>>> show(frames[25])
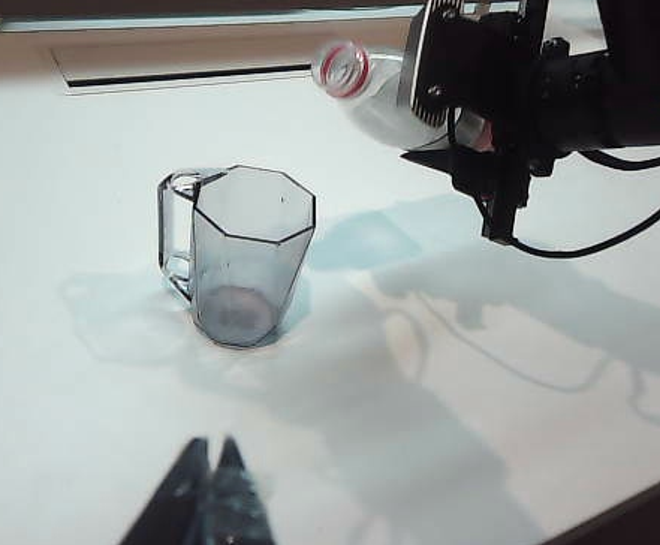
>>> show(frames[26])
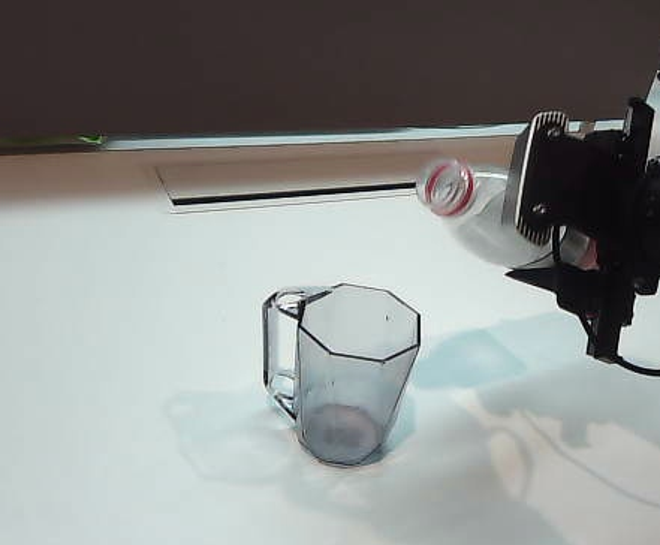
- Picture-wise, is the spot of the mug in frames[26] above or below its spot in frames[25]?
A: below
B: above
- A
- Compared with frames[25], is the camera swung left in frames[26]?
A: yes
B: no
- A
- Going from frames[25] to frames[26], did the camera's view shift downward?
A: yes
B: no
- B
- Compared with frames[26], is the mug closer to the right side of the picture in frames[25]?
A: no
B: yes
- A
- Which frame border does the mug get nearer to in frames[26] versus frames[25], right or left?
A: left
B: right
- B
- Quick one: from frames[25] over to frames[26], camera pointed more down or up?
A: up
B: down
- A
